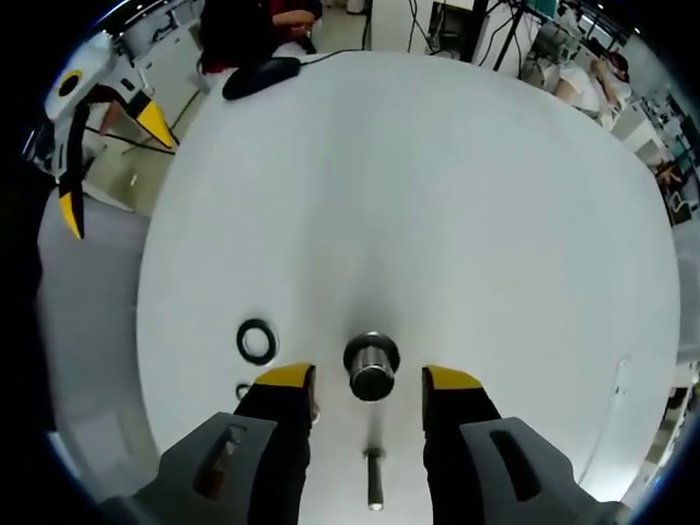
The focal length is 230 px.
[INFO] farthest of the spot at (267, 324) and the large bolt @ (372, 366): spot at (267, 324)
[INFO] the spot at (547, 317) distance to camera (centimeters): 14.7
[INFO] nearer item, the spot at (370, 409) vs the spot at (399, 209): spot at (370, 409)
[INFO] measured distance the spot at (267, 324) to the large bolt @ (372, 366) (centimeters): 10.0
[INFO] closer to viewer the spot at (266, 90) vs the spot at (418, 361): spot at (418, 361)
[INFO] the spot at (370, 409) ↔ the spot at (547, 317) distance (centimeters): 16.5
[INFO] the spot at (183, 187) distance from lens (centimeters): 19.1
